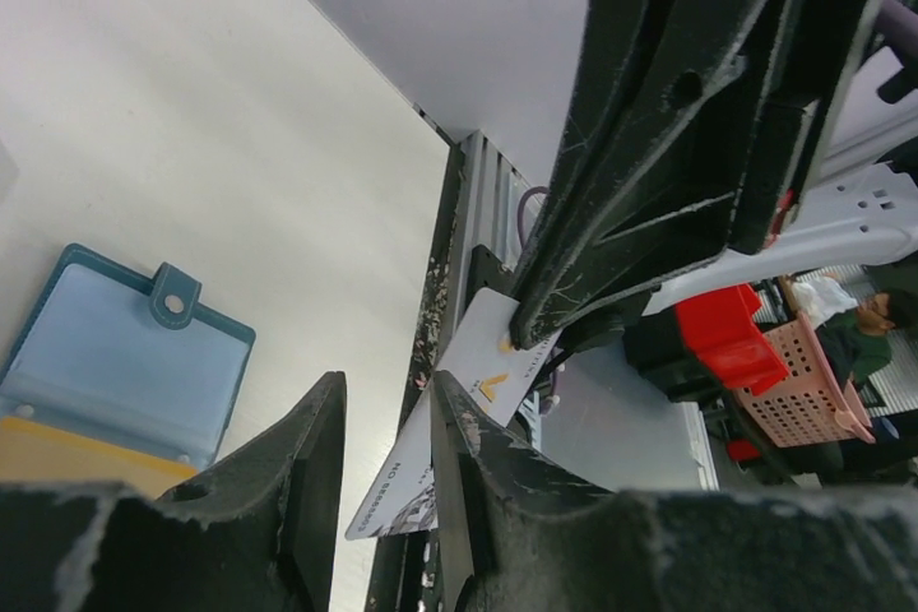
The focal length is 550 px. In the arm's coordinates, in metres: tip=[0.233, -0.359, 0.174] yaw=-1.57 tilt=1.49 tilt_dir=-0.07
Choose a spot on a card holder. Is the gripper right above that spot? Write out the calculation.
Card holder: pixel (124, 369)
Where the gripper would land: (150, 499)
Gap right in the picture ≈ -0.031 m
Gap up in the picture ≈ 0.051 m
Picture right, in the arm's axes = (cos(yaw), sin(yaw)) = (cos(-1.57), sin(-1.57)) = (0.001, -1.000)
Picture up, in the arm's axes = (-sin(yaw), cos(yaw)) = (1.000, 0.001)
Move = gap right × picture right + gap up × picture up = -0.031 × (0.001, -1.000) + 0.051 × (1.000, 0.001) = (0.051, 0.031) m
Target = tip + move = (0.233, -0.359) + (0.051, 0.031) = (0.284, -0.328) m
Distance to move = √(0.051² + 0.031²) = 0.060 m
Lined up (within 0.02 m)? 0.060 ≥ 0.02, so no
